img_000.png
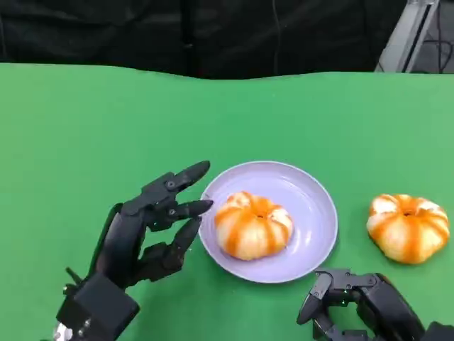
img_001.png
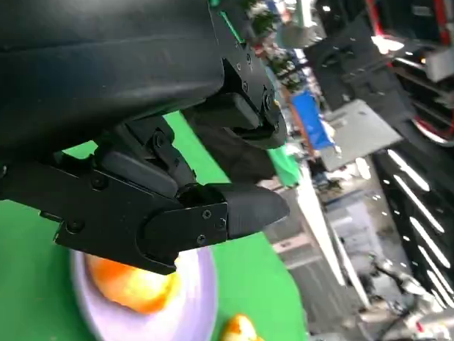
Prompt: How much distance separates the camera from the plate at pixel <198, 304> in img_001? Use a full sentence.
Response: The camera sees the plate at pixel <198, 304> in img_001 at a depth of 32 cm.

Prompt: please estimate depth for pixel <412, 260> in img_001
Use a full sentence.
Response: The camera depth at pixel <412, 260> in img_001 is 533 cm.

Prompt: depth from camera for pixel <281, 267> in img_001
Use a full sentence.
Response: The camera's distance to pixel <281, 267> in img_001 comes out to 71 cm.

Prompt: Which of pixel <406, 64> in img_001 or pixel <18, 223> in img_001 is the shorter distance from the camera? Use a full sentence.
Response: Of the two, pixel <406, 64> in img_001 and pixel <18, 223> in img_001, the one nearest the camera is pixel <18, 223> in img_001.

